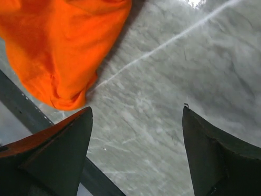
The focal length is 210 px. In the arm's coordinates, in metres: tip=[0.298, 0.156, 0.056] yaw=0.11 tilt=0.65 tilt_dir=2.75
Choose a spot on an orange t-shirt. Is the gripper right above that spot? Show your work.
Orange t-shirt: at (61, 25)
Going straight down, the gripper lands at: (166, 84)
Offset right in the picture ≈ -0.108 m
Offset up in the picture ≈ 0.039 m
Picture right, in the arm's axes = (cos(yaw), sin(yaw)) = (cos(0.11), sin(0.11)) = (0.994, 0.110)
Picture up, in the arm's axes = (-sin(yaw), cos(yaw)) = (-0.110, 0.994)
Move = offset right × picture right + offset up × picture up = -0.108 × (0.994, 0.110) + 0.039 × (-0.110, 0.994) = (-0.112, 0.027) m
Target = tip + move = (0.298, 0.156) + (-0.112, 0.027) = (0.186, 0.183) m
Length of the move = √((-0.112)² + 0.027²) = 0.115 m
Lined up (within 0.02 m)? 0.115 ≥ 0.02, so no
